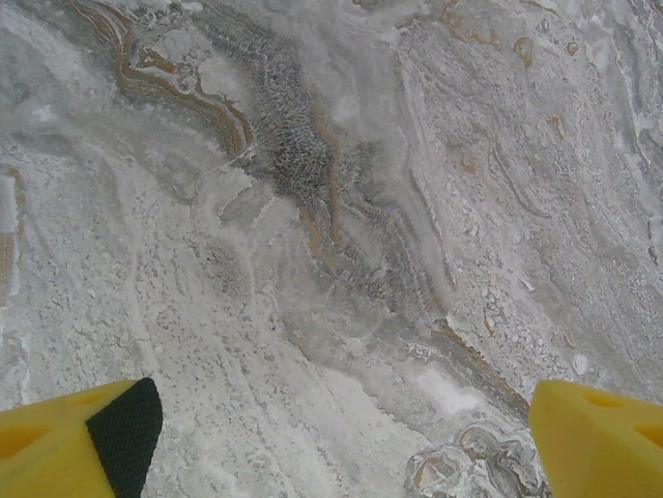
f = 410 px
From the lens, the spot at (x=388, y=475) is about 17.5 centimeters away.
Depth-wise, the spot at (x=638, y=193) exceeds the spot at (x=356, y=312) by 5.8 centimeters.
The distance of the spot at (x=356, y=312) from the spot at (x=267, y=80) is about 10.5 centimeters.
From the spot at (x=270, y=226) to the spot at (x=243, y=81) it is 6.0 centimeters.
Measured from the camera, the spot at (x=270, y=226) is 16.6 centimeters away.
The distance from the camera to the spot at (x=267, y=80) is 16.9 centimeters.
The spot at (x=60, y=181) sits 14.3 centimeters from the camera.
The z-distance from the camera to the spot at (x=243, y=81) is 16.6 centimeters.
